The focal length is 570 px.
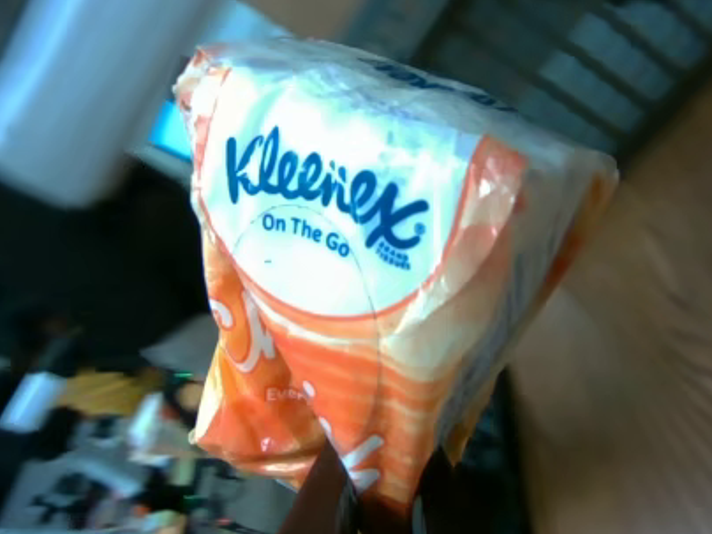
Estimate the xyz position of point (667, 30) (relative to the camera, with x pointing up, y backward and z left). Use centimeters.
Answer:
(20.2, -46.4, -26.6)

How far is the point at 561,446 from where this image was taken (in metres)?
0.481

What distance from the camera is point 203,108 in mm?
83

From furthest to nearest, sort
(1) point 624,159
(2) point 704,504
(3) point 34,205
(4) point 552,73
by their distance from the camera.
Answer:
(1) point 624,159, (4) point 552,73, (2) point 704,504, (3) point 34,205

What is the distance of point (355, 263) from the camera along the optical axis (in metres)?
0.073

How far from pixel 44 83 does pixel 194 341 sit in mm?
148

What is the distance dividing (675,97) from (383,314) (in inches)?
21.74

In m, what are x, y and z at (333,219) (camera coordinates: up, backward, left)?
(0.006, -0.074, 0.003)

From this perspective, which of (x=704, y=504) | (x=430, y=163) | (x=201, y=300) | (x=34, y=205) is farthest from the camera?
(x=704, y=504)

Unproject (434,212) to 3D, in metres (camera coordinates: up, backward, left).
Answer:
(0.007, -0.069, -0.010)

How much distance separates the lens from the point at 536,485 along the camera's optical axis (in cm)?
48.8

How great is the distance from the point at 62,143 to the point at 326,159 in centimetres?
22.6

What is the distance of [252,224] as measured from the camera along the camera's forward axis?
80 mm

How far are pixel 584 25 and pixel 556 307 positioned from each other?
0.859 ft

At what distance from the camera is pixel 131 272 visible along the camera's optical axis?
290 millimetres

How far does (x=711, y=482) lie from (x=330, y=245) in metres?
0.395

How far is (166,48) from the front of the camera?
244 mm

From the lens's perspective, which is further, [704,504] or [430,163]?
[704,504]

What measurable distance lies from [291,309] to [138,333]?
0.257 meters

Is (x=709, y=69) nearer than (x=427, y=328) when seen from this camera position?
No

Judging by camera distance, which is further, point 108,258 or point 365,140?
point 108,258

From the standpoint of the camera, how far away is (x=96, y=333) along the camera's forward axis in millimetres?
315

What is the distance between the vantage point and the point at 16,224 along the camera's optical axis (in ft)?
0.896
